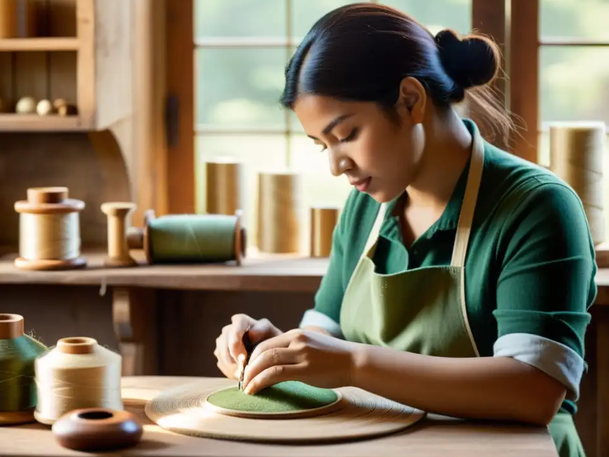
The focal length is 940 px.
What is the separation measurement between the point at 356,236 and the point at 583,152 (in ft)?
2.82

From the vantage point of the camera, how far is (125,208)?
2.65 metres

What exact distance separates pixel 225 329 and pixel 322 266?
0.80 meters

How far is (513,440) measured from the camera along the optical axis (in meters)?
1.50

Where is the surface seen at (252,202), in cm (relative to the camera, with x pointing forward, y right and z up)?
(302, -17, 8)

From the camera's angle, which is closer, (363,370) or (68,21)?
(363,370)

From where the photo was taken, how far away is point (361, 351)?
1.63 m

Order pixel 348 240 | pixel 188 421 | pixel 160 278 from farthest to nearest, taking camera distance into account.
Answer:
pixel 160 278, pixel 348 240, pixel 188 421

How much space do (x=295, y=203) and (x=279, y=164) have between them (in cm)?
22

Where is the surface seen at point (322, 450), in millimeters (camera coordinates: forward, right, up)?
(1440, 27, -339)

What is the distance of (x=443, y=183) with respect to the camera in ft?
6.25

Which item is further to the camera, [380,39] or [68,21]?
[68,21]

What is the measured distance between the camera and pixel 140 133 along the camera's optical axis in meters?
2.86

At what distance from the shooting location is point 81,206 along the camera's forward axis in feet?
8.49

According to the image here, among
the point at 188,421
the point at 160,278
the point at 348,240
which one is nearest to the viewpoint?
the point at 188,421

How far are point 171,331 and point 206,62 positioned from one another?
85 cm

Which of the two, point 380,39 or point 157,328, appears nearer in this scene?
point 380,39

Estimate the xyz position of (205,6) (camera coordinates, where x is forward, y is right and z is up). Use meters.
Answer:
(2.94, -0.31, 0.70)

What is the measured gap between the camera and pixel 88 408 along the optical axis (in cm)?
155

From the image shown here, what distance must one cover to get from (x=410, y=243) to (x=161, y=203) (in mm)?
1216

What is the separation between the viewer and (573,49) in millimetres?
2845

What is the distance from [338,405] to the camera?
64.7 inches

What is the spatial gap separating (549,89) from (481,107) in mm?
952
